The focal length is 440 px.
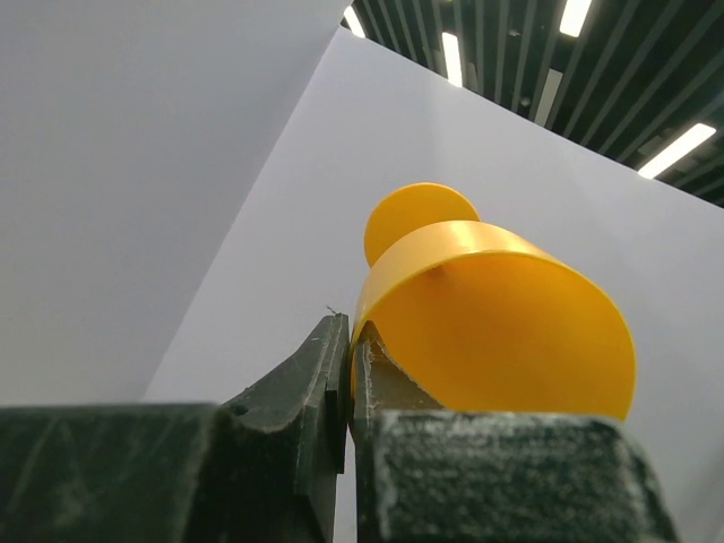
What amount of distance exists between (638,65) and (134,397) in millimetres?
2828

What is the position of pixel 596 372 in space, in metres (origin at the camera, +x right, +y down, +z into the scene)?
(0.078, 0.033, 0.149)

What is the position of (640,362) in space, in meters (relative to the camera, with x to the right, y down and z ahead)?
(0.479, 0.152, 0.767)

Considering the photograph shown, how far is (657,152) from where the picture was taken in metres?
3.01

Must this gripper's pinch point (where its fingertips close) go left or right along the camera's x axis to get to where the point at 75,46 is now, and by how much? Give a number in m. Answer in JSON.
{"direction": "left", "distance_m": 0.314}

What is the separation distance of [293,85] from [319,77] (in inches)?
2.93

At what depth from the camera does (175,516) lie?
2.9cm

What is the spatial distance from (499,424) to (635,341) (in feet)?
2.87

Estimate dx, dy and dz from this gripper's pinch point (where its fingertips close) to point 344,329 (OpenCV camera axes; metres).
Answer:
(-0.002, 0.000, -0.020)

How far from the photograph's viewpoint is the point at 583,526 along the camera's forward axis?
0.095 ft

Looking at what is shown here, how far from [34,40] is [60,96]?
0.201 ft

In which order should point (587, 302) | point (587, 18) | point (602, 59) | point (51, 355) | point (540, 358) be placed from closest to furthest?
1. point (587, 302)
2. point (540, 358)
3. point (51, 355)
4. point (587, 18)
5. point (602, 59)

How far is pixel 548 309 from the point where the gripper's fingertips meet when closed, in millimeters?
75

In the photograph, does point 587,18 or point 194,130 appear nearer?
point 194,130

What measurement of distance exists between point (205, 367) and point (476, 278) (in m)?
0.84

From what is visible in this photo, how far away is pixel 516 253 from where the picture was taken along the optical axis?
0.12m

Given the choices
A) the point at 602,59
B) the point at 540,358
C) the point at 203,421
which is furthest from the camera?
the point at 602,59

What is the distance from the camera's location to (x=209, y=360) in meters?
0.91

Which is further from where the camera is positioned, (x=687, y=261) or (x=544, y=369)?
(x=687, y=261)

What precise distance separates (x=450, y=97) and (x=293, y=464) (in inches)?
35.03

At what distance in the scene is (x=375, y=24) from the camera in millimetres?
3391

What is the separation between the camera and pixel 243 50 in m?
0.69

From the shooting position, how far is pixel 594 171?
2.620 feet

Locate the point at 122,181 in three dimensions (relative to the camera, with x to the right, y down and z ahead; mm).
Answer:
(-346, -134, 622)

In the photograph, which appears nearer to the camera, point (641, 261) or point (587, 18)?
point (641, 261)

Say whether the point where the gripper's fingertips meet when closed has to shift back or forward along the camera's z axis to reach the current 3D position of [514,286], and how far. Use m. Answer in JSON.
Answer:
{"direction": "forward", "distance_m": 0.029}

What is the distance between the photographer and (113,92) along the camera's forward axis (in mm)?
541
